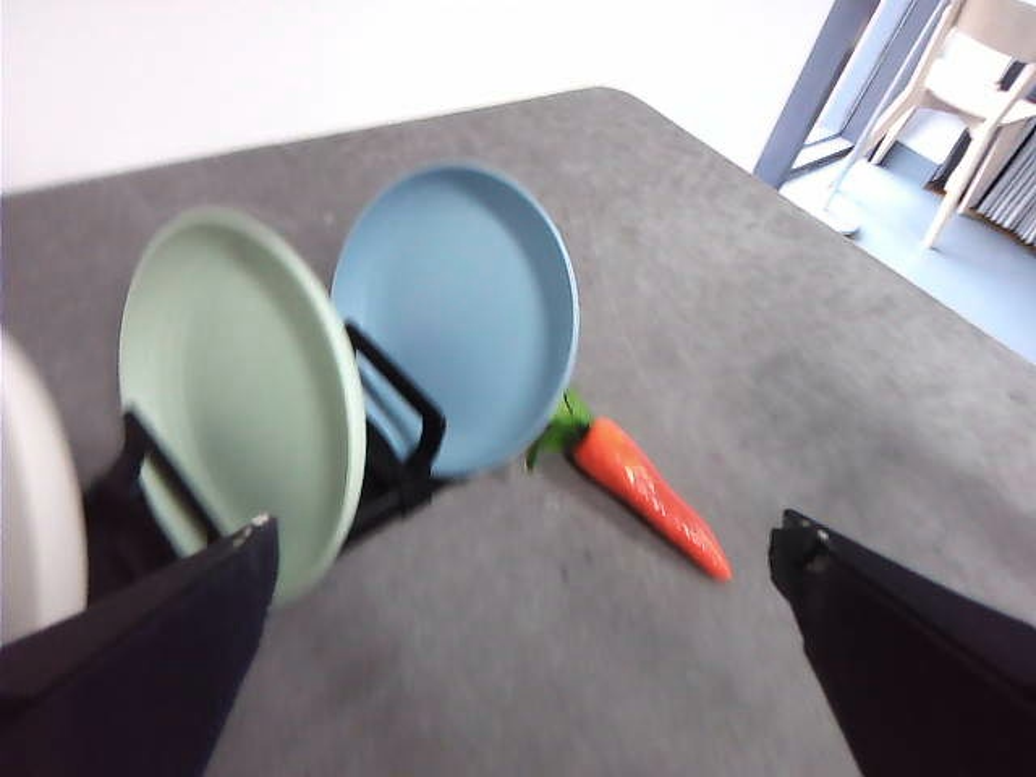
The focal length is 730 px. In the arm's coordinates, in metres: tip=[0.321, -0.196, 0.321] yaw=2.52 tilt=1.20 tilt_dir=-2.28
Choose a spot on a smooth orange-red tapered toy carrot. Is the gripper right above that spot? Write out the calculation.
Smooth orange-red tapered toy carrot: pixel (594, 444)
Spot straight below the gripper: below the picture
Error right in the picture ≈ 0.106 m
Error up in the picture ≈ 0.286 m
Picture right, in the arm's axes = (cos(yaw), sin(yaw)) = (cos(2.52), sin(2.52)) = (-0.813, 0.582)
Picture up, in the arm's axes = (-sin(yaw), cos(yaw)) = (-0.582, -0.813)
Move = error right · picture right + error up · picture up = 0.106 · (-0.813, 0.582) + 0.286 · (-0.582, -0.813) = (-0.253, -0.171) m
New position = tip + move = (0.321, -0.196) + (-0.253, -0.171) = (0.068, -0.367) m
Distance to move = √((-0.253)² + (-0.171)²) = 0.305 m
Lined up (within 0.02 m)? 0.305 ≥ 0.02, so no
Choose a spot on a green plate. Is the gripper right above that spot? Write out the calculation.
Green plate: pixel (238, 373)
Spot straight below the gripper: below the picture
Error right in the picture ≈ -0.124 m
Error up in the picture ≈ 0.233 m
Picture right, in the arm's axes = (cos(yaw), sin(yaw)) = (cos(2.52), sin(2.52)) = (-0.813, 0.582)
Picture up, in the arm's axes = (-sin(yaw), cos(yaw)) = (-0.582, -0.813)
Move = error right · picture right + error up · picture up = -0.124 · (-0.813, 0.582) + 0.233 · (-0.582, -0.813) = (-0.035, -0.262) m
New position = tip + move = (0.321, -0.196) + (-0.035, -0.262) = (0.286, -0.458) m
Distance to move = √((-0.035)² + (-0.262)²) = 0.264 m
Lined up (within 0.02 m)? 0.264 ≥ 0.02, so no
